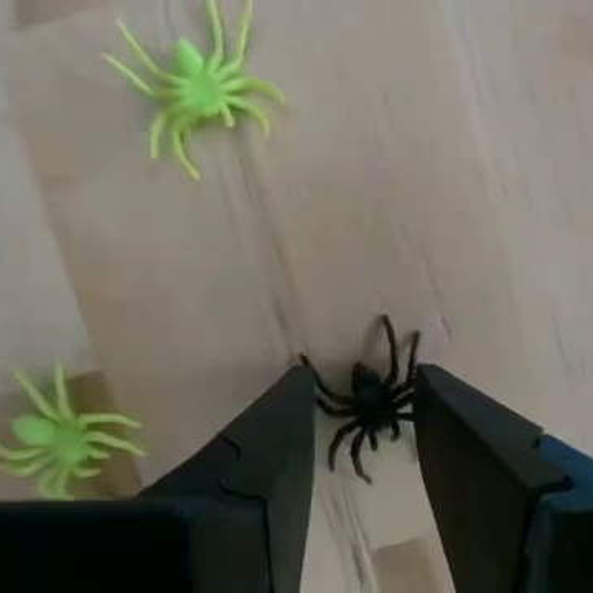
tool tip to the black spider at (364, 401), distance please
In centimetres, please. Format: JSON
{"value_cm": 0.6}
